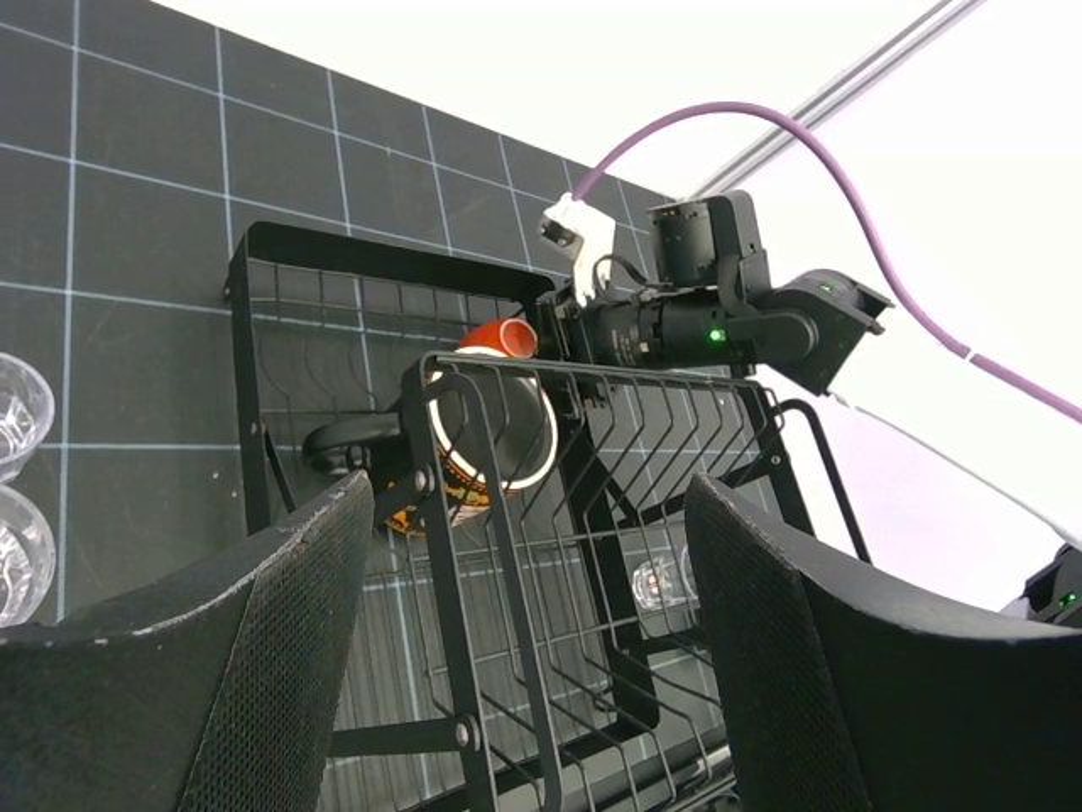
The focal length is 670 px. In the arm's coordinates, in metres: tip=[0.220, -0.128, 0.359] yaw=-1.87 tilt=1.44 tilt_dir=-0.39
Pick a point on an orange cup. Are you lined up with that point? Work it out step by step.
Orange cup: at (509, 337)
Going straight down, the gripper lands at: (180, 680)
Gap right in the image ≈ 0.149 m
Gap up in the image ≈ 0.248 m
Image right, in the arm's axes = (cos(yaw), sin(yaw)) = (cos(-1.87), sin(-1.87)) = (-0.295, -0.956)
Image up, in the arm's axes = (-sin(yaw), cos(yaw)) = (0.956, -0.295)
Move = gap right × image right + gap up × image up = 0.149 × (-0.295, -0.956) + 0.248 × (0.956, -0.295) = (0.193, -0.216) m
Target = tip + move = (0.220, -0.128) + (0.193, -0.216) = (0.413, -0.344) m
Distance to move = √(0.193² + (-0.216)²) = 0.290 m
Lined up (within 0.02 m)? 0.290 ≥ 0.02, so no
